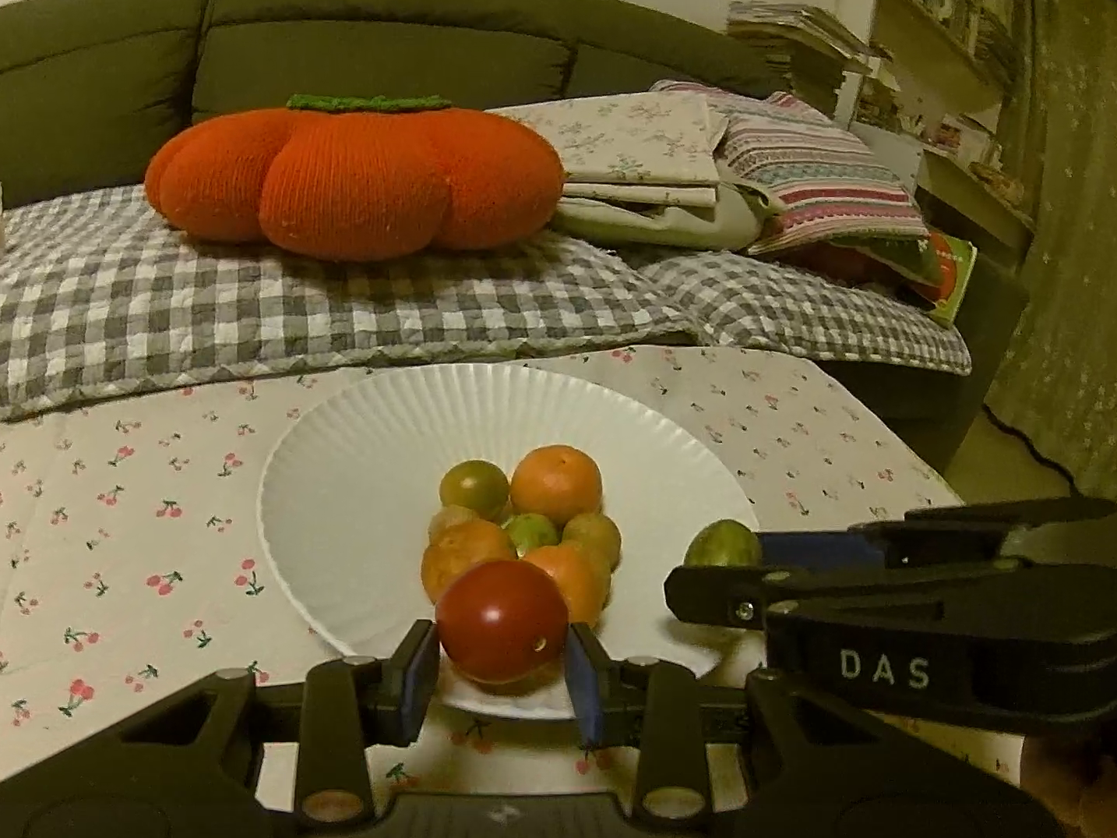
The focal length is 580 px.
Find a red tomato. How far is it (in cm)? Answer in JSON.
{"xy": [503, 613], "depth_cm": 14.3}
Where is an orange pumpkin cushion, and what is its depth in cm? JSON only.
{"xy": [369, 183], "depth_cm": 32.5}
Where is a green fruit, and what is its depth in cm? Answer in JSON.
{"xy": [724, 542], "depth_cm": 18.4}
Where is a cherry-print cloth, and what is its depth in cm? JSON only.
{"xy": [75, 563], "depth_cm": 21.6}
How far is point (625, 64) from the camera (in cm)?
77.6
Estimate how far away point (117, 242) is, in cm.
35.9
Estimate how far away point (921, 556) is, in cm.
15.5
